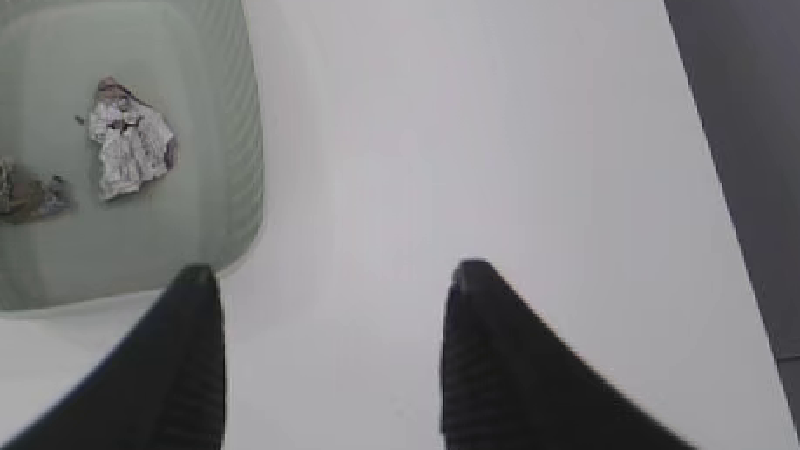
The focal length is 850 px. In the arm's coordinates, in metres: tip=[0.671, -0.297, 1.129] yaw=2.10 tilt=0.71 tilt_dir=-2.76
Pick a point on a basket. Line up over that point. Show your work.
Basket: pixel (33, 6)
Going straight down, the gripper lands at: (240, 335)
Offset right in the picture ≈ -0.123 m
Offset up in the picture ≈ 0.189 m
Picture right, in the arm's axes = (cos(yaw), sin(yaw)) = (cos(2.10), sin(2.10)) = (-0.505, 0.863)
Picture up, in the arm's axes = (-sin(yaw), cos(yaw)) = (-0.863, -0.505)
Move = offset right · picture right + offset up · picture up = -0.123 · (-0.505, 0.863) + 0.189 · (-0.863, -0.505) = (-0.101, -0.202) m
New position = tip + move = (0.671, -0.297) + (-0.101, -0.202) = (0.570, -0.499) m
Distance to move = √((-0.101)² + (-0.202)²) = 0.226 m
Lined up to begin with (within 0.02 m)? 0.226 ≥ 0.02, so no
